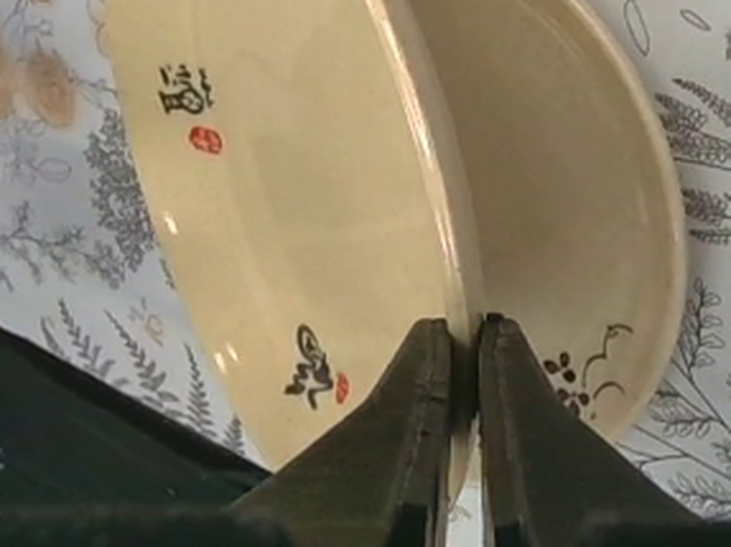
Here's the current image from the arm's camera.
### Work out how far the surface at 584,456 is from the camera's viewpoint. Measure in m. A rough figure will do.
0.09 metres

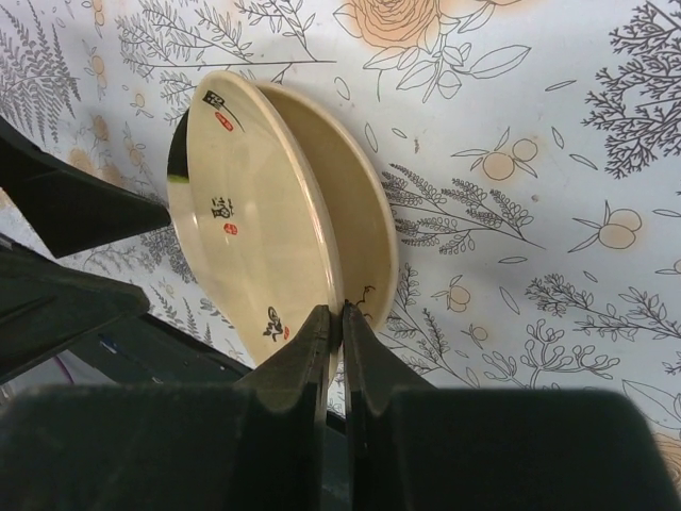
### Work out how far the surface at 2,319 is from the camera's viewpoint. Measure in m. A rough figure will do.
0.16 metres

